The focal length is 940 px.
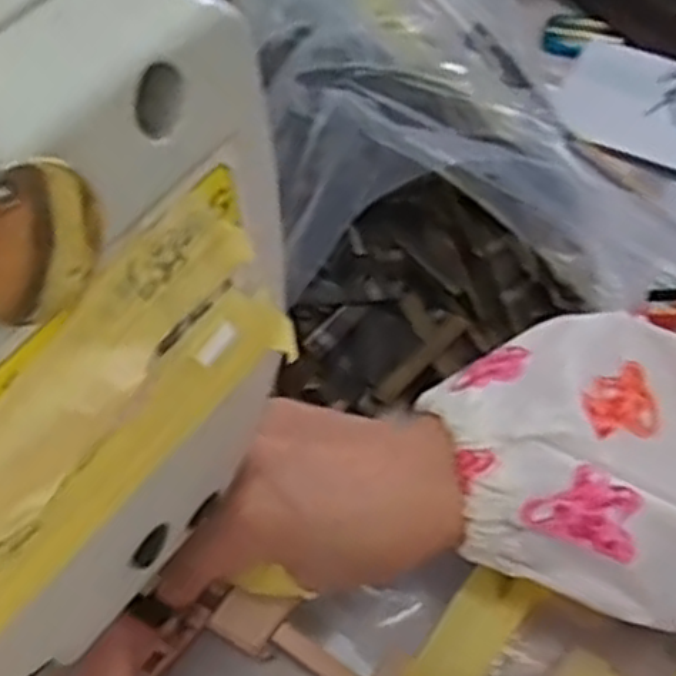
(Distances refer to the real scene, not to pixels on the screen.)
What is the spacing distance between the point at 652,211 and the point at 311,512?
0.283 meters

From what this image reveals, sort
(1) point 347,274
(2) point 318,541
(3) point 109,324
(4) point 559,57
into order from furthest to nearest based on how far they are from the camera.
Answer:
(4) point 559,57 → (1) point 347,274 → (2) point 318,541 → (3) point 109,324

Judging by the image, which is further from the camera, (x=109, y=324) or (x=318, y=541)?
(x=318, y=541)

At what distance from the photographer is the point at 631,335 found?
343 millimetres

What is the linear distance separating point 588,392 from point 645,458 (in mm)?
29

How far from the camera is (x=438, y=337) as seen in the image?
1.389 ft

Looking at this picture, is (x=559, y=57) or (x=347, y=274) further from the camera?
(x=559, y=57)

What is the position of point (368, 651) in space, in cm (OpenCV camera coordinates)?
(1.2, 11.9, 35.0)

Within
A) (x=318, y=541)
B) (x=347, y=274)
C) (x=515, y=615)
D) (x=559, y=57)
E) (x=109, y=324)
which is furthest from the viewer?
(x=559, y=57)

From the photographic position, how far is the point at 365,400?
402 millimetres

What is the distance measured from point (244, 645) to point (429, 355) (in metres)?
0.148

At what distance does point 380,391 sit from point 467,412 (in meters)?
0.085

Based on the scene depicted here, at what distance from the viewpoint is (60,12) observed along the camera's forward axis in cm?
15.6

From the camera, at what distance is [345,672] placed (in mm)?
342

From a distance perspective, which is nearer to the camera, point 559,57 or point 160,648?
point 160,648

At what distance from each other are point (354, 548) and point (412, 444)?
4.2 centimetres

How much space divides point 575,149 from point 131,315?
406 mm

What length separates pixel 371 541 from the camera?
12.37 inches

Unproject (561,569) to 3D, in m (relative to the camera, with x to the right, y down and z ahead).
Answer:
(0.073, 0.078, 0.317)

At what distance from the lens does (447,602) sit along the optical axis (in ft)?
1.174

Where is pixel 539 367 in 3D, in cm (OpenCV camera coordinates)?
(6.8, 1.2, 33.5)

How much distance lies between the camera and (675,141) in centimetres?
53.6

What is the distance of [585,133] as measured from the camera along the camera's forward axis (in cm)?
53.6
